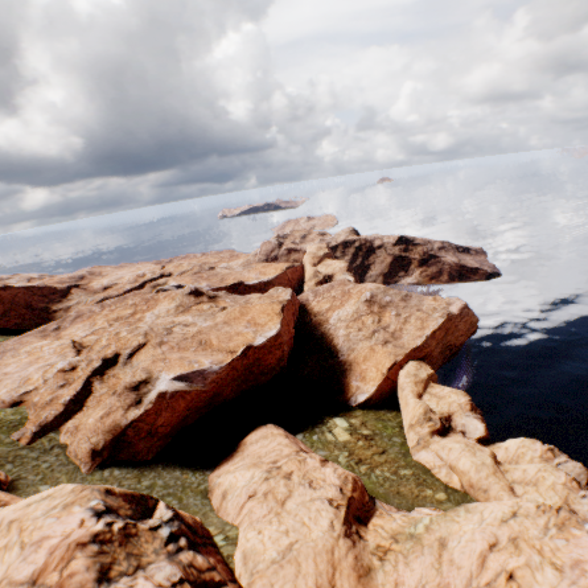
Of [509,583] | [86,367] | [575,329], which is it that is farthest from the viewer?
[575,329]

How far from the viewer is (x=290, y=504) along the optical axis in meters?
26.8

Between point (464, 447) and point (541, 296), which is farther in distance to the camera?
point (541, 296)

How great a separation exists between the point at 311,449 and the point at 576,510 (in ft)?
69.1

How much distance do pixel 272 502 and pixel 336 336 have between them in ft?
112

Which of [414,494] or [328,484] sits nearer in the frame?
[328,484]

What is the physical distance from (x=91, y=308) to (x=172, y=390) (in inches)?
1416

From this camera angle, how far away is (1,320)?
67.8 m

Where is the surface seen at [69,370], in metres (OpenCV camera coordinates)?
(-22.89, 8.09, 43.87)

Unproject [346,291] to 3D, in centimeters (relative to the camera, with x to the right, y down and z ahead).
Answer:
(868, -9, 6818)

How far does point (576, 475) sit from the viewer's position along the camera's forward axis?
33.6 metres

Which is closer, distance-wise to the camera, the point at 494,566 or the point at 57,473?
the point at 494,566

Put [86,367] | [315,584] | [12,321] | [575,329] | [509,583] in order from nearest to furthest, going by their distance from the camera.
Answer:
1. [509,583]
2. [315,584]
3. [86,367]
4. [575,329]
5. [12,321]

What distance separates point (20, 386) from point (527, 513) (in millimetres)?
45878

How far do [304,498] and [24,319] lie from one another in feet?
201

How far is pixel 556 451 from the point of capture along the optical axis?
117ft

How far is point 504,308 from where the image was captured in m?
70.6

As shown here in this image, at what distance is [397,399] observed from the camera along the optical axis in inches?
1921

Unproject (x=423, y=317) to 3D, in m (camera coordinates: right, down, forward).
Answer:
(17.30, 3.40, 55.30)

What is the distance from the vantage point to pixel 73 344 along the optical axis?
5204cm

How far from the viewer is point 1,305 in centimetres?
6827

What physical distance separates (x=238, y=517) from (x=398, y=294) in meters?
42.7

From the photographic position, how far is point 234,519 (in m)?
27.4
